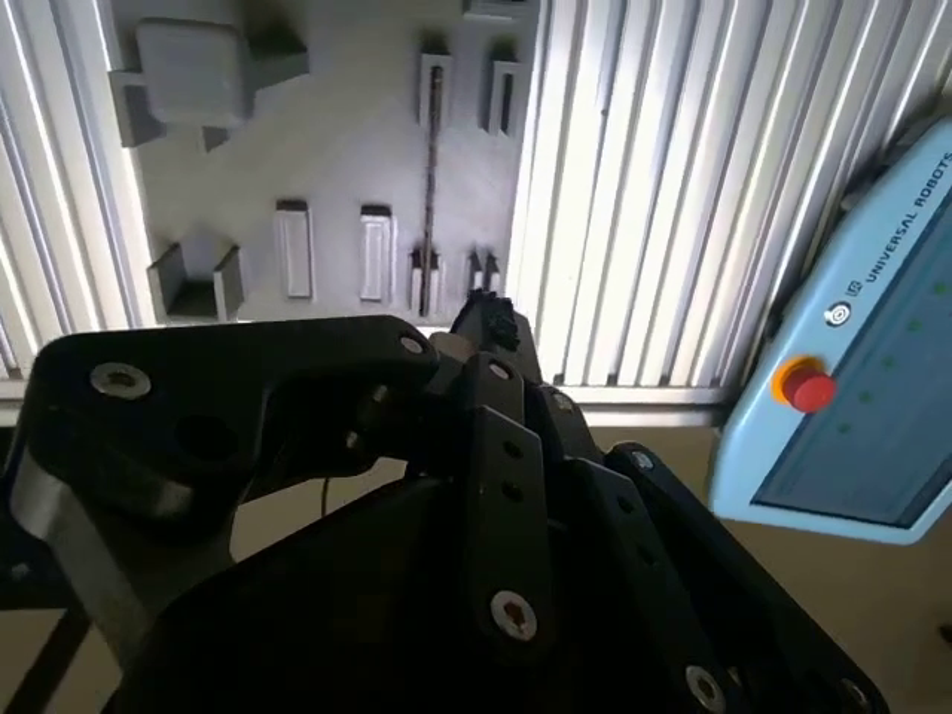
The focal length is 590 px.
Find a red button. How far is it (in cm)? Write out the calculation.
Location: (808, 387)
Edges: (798, 409), (818, 370)
Span in pixels = √((818 − 798)² + (409 − 370)²) = 44 px
Physical span ≈ 2.8 cm
Depth = focal length × physical span ÷ span in pixels = 590 × 2.8 ÷ 44 = 37.5 cm
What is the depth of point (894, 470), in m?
0.445
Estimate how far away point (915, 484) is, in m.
0.454
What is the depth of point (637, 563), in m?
0.079
